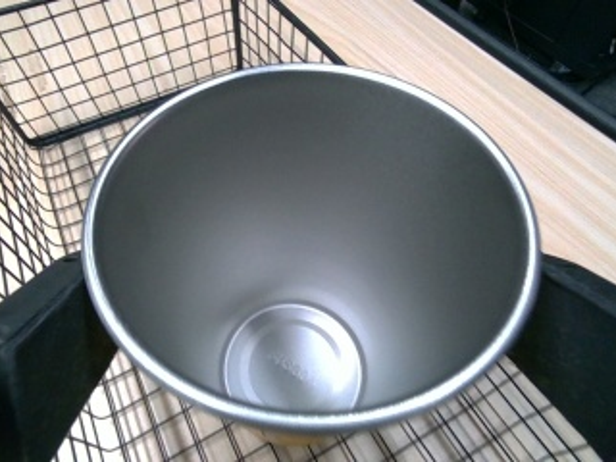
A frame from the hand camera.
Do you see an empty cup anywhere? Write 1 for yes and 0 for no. 1
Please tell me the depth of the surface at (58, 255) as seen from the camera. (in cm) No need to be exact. 20 cm
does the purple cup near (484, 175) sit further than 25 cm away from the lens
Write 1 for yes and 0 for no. Not in the image
